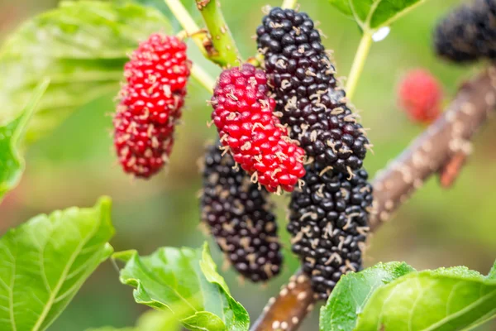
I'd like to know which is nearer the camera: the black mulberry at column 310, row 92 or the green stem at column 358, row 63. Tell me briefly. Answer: Closer: the black mulberry
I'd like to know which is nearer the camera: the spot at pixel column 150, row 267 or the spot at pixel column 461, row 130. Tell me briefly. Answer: Closer: the spot at pixel column 150, row 267
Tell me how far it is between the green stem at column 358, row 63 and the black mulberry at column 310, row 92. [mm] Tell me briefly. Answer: Best guess: 25 mm.
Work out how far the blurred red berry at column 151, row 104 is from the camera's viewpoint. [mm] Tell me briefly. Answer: Looks like 148 mm.
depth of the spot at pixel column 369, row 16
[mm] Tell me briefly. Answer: 160 mm, roughly.
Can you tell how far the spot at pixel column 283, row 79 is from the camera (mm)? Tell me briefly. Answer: It's 140 mm away.
